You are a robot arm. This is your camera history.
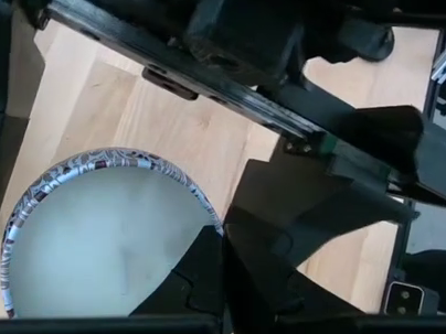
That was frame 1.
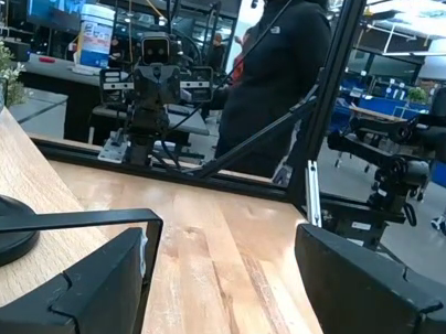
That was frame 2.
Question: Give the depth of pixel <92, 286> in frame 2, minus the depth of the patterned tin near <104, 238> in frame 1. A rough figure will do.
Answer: -0.04 m.

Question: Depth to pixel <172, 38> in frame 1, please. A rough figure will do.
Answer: 0.10 m.

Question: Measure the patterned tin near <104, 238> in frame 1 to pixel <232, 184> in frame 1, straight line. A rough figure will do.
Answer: 0.31 m.

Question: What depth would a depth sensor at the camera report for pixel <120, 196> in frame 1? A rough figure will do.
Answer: 0.10 m.

